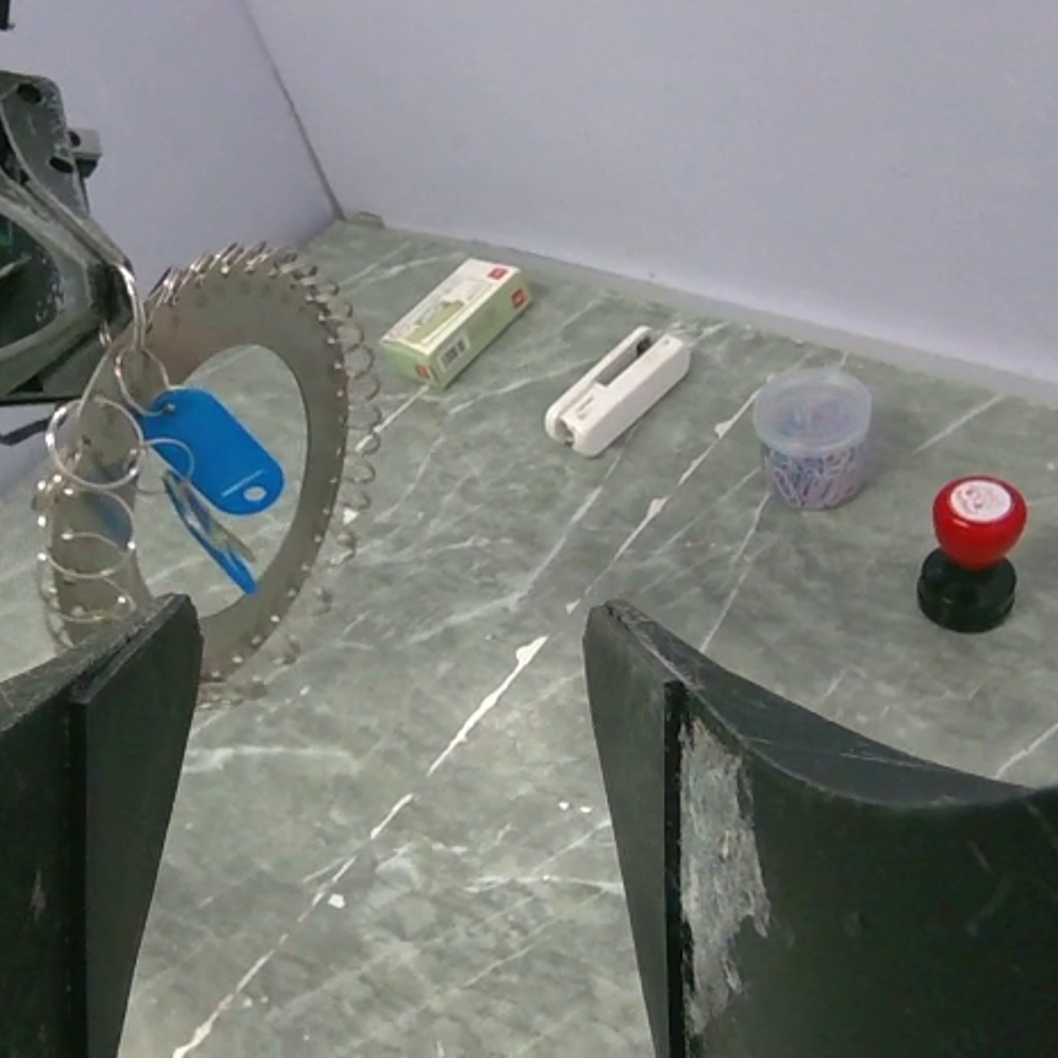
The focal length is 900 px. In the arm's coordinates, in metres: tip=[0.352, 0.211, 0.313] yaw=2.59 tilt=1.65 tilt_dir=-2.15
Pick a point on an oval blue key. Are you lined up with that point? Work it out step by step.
Oval blue key: at (189, 426)
Where the gripper would land if lowered vertically: (661, 1047)
Gap right in the picture ≈ -0.064 m
Gap up in the picture ≈ 0.084 m
Picture right, in the arm's axes = (cos(yaw), sin(yaw)) = (cos(2.59), sin(2.59)) = (-0.852, 0.524)
Picture up, in the arm's axes = (-sin(yaw), cos(yaw)) = (-0.524, -0.852)
Move = gap right * picture right + gap up * picture up = -0.064 * (-0.852, 0.524) + 0.084 * (-0.524, -0.852) = (0.011, -0.105) m
Goal = tip + move = (0.352, 0.211) + (0.011, -0.105) = (0.363, 0.106) m
Distance to move = sqrt(0.011^2 + (-0.105)^2) = 0.106 m
Lined up (within 0.02 m)? 0.106 >= 0.02, so no
